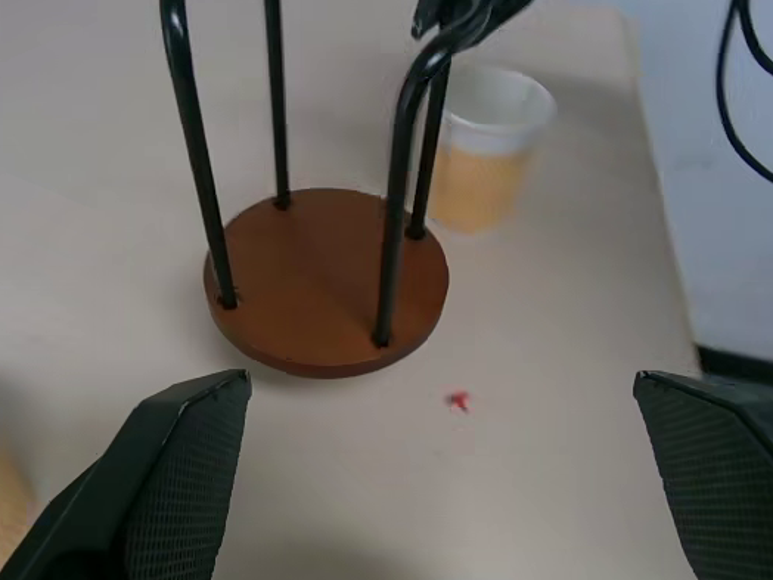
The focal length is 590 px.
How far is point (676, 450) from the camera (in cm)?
9.1
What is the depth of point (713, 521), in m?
0.08
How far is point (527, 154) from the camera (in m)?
0.32
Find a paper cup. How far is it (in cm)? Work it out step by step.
Location: (500, 111)
Endpoints: (479, 230), (507, 70)
Span in pixels = √((507 − 479)² + (230 − 70)²) = 162 px
True span ≈ 9.5 cm
Distance = focal length × true span ÷ span in pixels = 590 × 9.5 ÷ 162 = 34.6 cm
